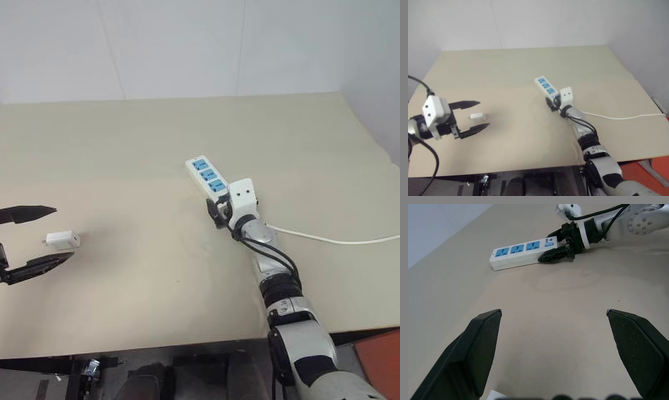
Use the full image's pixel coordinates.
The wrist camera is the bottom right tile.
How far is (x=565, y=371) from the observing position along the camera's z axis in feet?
0.711

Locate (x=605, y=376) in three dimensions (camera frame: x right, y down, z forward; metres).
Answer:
(0.084, 0.093, 0.201)

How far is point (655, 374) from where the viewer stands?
6.2 cm

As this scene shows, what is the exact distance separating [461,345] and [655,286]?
0.310 m

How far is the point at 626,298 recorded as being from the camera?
0.268 metres

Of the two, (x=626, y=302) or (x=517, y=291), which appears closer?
(x=626, y=302)

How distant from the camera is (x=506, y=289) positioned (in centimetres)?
36.0

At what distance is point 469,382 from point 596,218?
0.356m

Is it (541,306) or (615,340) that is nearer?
(615,340)

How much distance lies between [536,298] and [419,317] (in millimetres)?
282

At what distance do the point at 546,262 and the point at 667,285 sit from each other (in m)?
0.239

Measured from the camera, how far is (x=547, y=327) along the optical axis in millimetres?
270

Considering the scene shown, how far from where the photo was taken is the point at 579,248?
0.356 m

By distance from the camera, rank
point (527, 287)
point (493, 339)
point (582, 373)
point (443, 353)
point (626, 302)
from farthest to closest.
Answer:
point (527, 287) → point (626, 302) → point (582, 373) → point (493, 339) → point (443, 353)

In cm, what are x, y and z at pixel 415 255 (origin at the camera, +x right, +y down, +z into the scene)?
(-43.7, -16.9, 56.6)

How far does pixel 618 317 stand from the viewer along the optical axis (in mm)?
89

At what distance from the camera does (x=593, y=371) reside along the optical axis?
20.8 centimetres

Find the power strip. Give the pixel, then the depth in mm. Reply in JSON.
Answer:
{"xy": [518, 254], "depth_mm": 393}
